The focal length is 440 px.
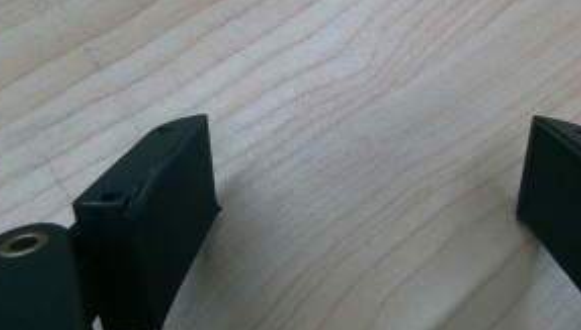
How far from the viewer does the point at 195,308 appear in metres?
0.096

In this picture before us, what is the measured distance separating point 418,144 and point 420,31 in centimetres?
3.6

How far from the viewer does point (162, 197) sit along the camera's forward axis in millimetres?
69

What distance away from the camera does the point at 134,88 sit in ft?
0.396

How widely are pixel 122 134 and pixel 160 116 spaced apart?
10mm

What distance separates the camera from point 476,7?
0.404 feet

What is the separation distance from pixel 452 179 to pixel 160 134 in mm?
66

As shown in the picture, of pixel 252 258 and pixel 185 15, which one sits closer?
pixel 252 258

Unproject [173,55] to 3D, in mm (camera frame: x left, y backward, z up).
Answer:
(32, -124, 31)

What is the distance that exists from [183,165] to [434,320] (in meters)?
0.060

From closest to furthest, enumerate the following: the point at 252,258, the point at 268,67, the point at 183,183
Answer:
1. the point at 183,183
2. the point at 252,258
3. the point at 268,67

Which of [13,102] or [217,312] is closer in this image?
[217,312]

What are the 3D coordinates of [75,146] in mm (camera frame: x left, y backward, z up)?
(53, -115, 5)

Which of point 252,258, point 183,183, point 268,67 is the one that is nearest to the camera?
point 183,183

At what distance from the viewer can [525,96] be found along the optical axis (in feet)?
0.360

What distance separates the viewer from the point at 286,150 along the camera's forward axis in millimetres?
109

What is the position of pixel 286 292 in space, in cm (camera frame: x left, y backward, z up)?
(0.1, -9.6, -2.7)

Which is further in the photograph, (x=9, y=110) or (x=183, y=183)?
(x=9, y=110)

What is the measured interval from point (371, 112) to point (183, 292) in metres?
0.061

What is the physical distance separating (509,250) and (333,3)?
0.083m

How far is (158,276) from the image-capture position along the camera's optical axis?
0.068 meters

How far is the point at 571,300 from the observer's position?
89 millimetres

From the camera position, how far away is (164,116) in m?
0.116
